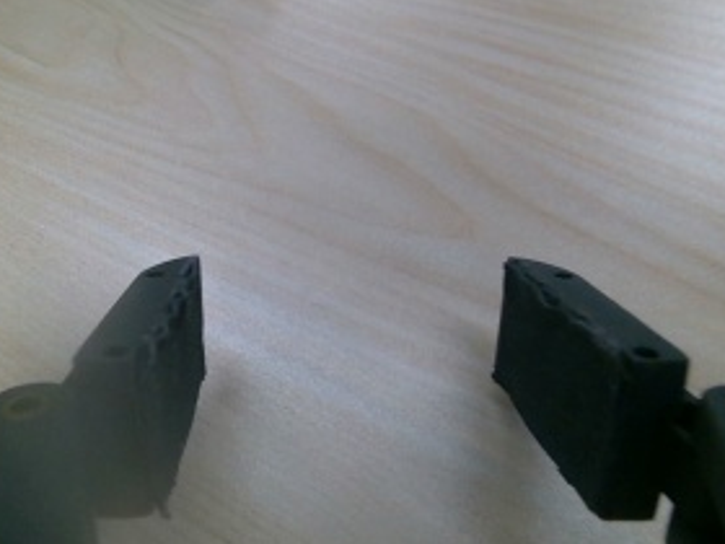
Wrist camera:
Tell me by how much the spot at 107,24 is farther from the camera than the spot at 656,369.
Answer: around 9.5 centimeters
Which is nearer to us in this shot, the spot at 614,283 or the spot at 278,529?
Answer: the spot at 278,529
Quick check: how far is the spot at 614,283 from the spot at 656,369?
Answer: around 6.3 centimeters
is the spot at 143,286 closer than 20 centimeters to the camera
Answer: yes
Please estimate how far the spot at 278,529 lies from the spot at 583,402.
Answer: around 5.8 centimeters
